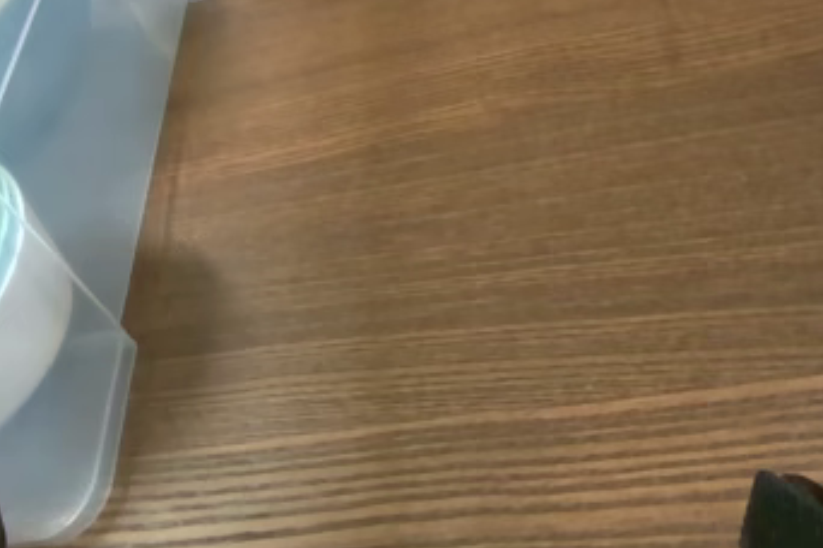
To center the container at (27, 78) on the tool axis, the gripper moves 12 centimetres left and 1 centimetre up.
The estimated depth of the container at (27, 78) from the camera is 25 centimetres.
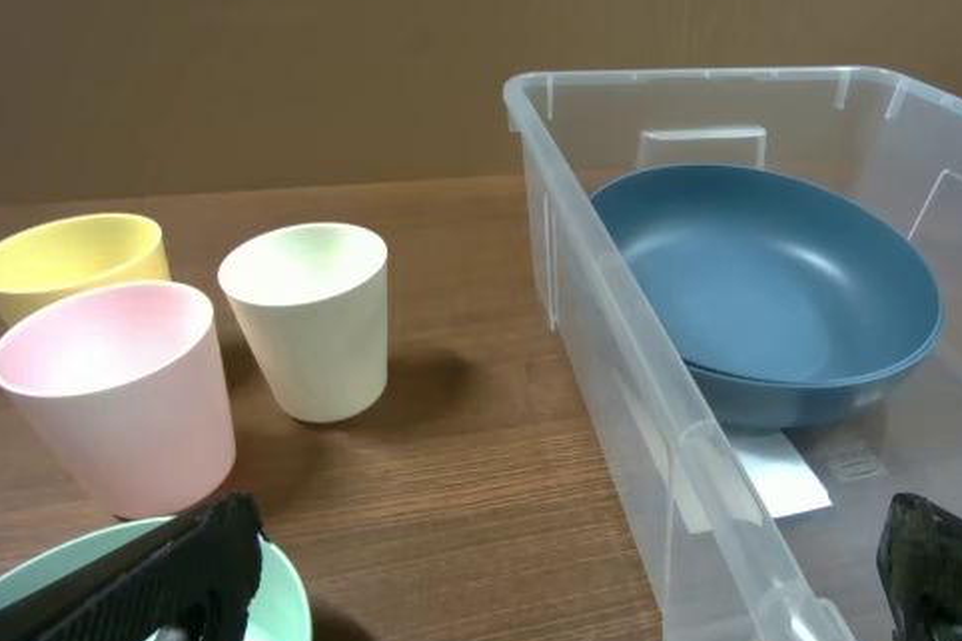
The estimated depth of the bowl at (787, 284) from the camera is 39 centimetres.
